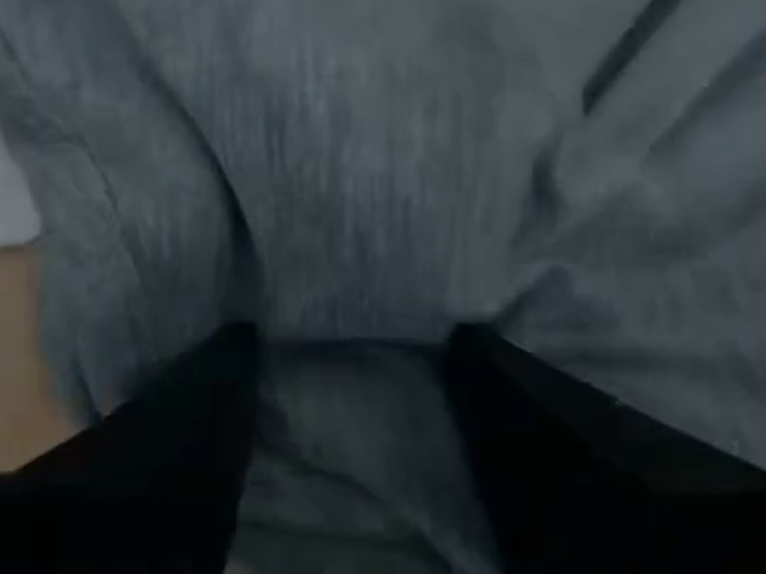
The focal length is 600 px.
To land the fingertips on the grey cloth near (281, 82), translate the gripper 13 mm left, 46 mm up and 10 mm forward.
